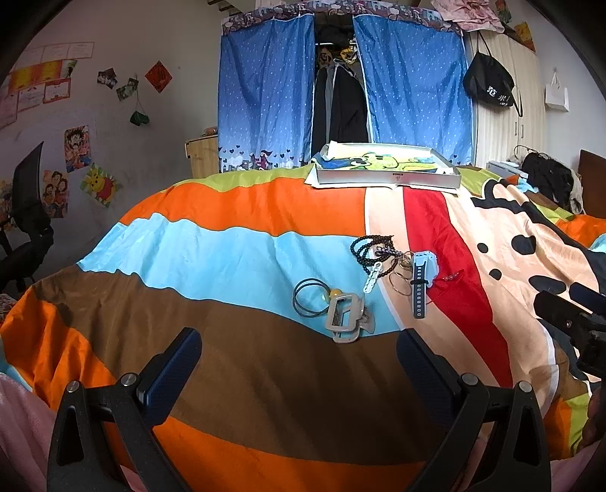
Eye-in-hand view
Q1. Is the white hair clip at 372,277 or is the light blue watch at 419,279 the farther one from the camera?
A1. The white hair clip.

Q2. If I'm looking through this camera, how far away is the spot at pixel 249,118?
A2. 1262 mm.

Q3. What distance separates the flat grey box at 386,177 from the camera?
A3. 467 mm.

Q4. In the actual world, the white hair clip at 372,277 is how far from the striped cartoon quilt at 227,260?
A4. 238 mm.

Q5. From the camera, how far is the striped cartoon quilt at 227,260?
A5. 380 mm.

